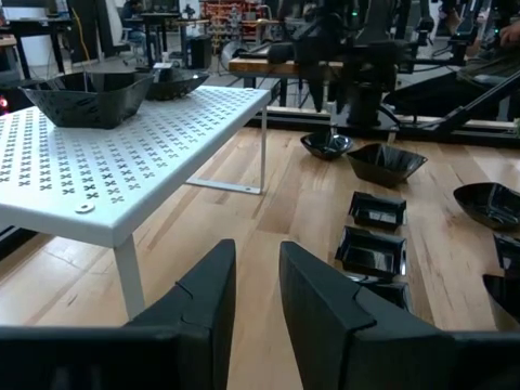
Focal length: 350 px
To move the square plate at pixel x=371, y=254 away from the middle of the image, do I slide it left or right? Answer: right
Which way must the camera pan, right or left, for the glossy black plate at pixel x=501, y=207 to arrive at the middle of the frame? Answer: right
